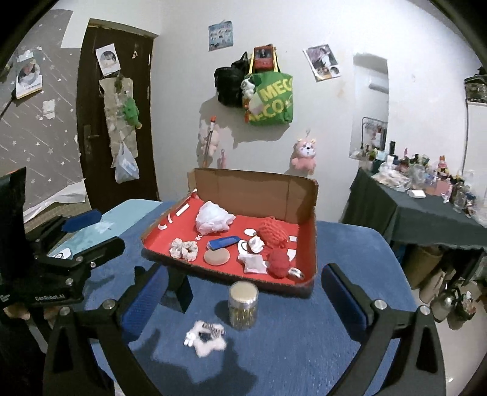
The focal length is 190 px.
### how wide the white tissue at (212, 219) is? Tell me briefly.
The white tissue at (212, 219): about 8.4 centimetres.

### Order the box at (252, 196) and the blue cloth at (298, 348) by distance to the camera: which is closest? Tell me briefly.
The blue cloth.

